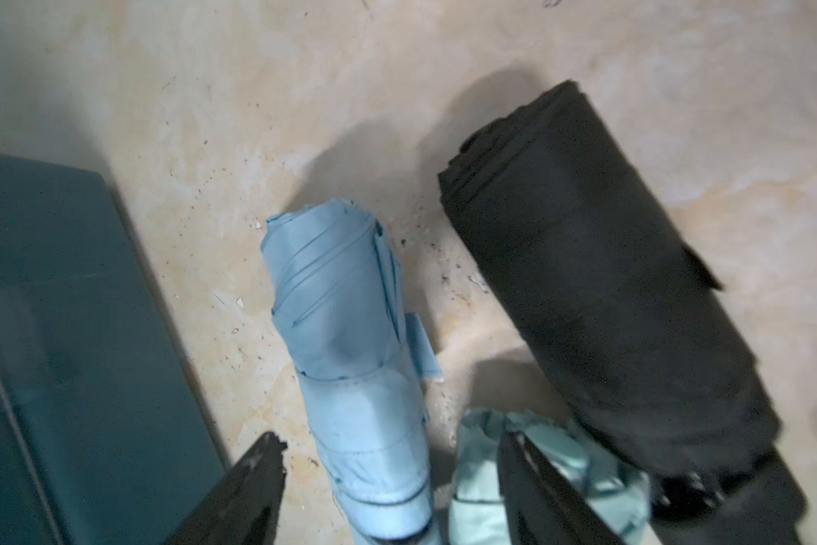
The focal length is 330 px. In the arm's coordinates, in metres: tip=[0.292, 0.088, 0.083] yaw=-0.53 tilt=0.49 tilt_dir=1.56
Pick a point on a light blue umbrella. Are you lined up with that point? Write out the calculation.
Light blue umbrella: at (359, 350)
Spot straight below the gripper: (401, 404)
Error right in the picture ≈ -0.015 m
Error up in the picture ≈ 0.019 m
Picture right, in the arm's axes = (cos(yaw), sin(yaw)) = (cos(-0.53), sin(-0.53)) = (0.863, -0.506)
Picture up, in the arm's axes = (-sin(yaw), cos(yaw)) = (0.506, 0.863)
Move = error right × picture right + error up × picture up = -0.015 × (0.863, -0.506) + 0.019 × (0.506, 0.863) = (-0.003, 0.024) m
New position = tip + move = (0.292, 0.088) + (-0.003, 0.024) = (0.289, 0.112) m
Length of the move = √((-0.003)² + 0.024²) = 0.024 m
Lined up (within 0.02 m)? 0.024 ≥ 0.02, so no
